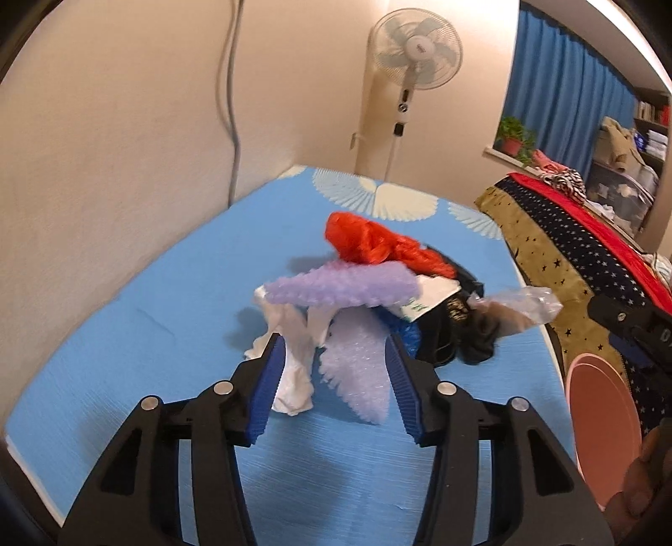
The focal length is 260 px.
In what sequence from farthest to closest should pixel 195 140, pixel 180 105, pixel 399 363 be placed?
1. pixel 195 140
2. pixel 180 105
3. pixel 399 363

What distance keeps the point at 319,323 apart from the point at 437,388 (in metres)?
0.10

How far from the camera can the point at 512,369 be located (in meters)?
0.20

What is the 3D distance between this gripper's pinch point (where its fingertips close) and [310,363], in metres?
0.05

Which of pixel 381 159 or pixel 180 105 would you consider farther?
pixel 381 159

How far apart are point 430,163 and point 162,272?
4.938 feet

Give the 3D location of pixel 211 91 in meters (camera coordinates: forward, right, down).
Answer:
(0.226, -0.149, -0.219)

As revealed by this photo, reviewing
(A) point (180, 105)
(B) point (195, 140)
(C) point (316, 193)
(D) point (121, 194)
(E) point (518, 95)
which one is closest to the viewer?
(D) point (121, 194)

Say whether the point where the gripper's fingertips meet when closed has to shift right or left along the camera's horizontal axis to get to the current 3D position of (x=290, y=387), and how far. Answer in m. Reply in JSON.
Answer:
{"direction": "left", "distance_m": 0.028}

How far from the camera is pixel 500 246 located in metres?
0.38

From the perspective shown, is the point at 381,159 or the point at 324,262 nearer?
the point at 324,262

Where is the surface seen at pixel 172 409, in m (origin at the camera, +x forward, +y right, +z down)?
(0.066, -0.055, 0.046)

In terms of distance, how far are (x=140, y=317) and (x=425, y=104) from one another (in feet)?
5.07

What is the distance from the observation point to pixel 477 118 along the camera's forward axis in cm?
113.1

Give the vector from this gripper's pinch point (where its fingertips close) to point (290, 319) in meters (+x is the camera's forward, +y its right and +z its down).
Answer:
(0.046, -0.032, -0.004)

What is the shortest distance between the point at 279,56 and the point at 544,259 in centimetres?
77.3

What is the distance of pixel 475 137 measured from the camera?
120.2 centimetres

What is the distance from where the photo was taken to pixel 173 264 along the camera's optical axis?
236 mm

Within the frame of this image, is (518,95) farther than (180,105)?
Yes

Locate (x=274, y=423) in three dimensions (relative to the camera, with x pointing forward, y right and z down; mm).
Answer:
(142, -39, 95)

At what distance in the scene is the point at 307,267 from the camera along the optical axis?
276 millimetres

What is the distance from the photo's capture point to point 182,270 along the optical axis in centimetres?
23.3

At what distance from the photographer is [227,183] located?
0.34m

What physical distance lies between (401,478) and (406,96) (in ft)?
4.51

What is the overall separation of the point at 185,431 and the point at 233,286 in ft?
0.60

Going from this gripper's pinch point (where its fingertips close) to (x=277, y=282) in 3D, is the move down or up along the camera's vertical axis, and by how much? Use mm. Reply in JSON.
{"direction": "up", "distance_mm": 31}

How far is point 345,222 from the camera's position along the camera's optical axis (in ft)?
0.73
